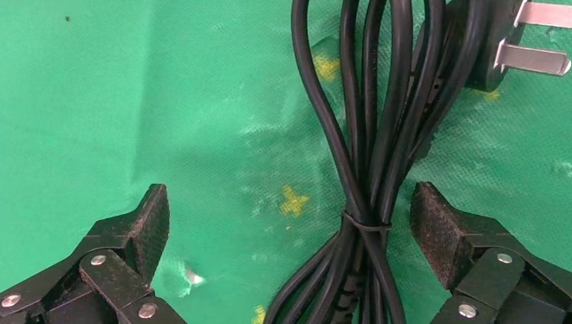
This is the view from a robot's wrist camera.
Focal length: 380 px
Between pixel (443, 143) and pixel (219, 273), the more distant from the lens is pixel (219, 273).
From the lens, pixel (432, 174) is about 159 millimeters away.
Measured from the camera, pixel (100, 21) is 192 millimeters away.
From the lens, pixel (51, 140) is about 212 millimeters away.
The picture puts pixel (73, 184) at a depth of 212 millimeters.
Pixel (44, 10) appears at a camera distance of 200 millimeters.
